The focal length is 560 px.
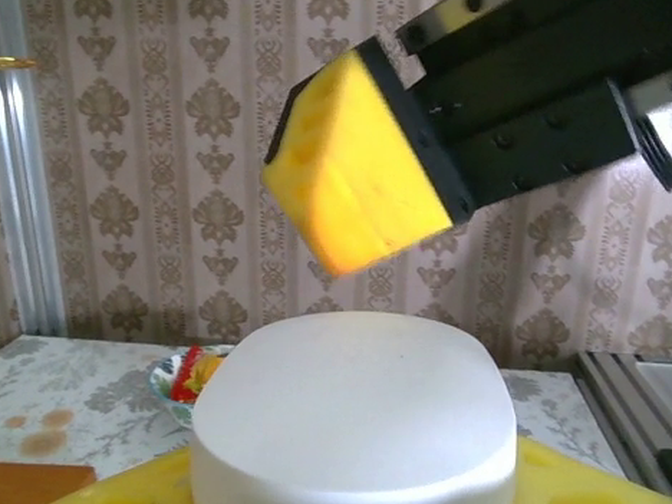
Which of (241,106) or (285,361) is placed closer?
(285,361)

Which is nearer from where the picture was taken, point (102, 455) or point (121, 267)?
point (102, 455)

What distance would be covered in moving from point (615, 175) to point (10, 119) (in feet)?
2.429

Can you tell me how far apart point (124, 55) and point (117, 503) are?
0.712 meters

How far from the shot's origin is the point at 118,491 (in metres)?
0.070

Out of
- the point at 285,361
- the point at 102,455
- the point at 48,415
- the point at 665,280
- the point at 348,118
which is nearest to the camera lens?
the point at 285,361

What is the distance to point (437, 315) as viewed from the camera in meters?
0.723

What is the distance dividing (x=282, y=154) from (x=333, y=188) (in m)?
0.024

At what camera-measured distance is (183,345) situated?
0.787 meters

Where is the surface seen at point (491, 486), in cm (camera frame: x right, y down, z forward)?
(1.6, 2.4, 5.6)

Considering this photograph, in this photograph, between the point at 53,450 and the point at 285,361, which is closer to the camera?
the point at 285,361

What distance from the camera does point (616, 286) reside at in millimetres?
683

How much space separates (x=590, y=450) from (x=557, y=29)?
0.480 metres

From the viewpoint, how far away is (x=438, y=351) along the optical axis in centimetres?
8.2

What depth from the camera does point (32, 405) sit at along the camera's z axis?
22.99 inches

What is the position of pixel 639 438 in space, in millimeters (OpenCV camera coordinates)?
(296, 182, 532)

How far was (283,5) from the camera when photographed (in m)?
0.647

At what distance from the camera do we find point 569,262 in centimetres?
68.2

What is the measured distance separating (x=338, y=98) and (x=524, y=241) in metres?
0.593

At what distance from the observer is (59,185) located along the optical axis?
74.6 cm

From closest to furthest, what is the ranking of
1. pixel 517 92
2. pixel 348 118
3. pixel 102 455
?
pixel 348 118, pixel 517 92, pixel 102 455

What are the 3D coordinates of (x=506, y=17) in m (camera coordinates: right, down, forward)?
(0.047, -0.065, 0.154)

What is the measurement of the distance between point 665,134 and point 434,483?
0.702 m
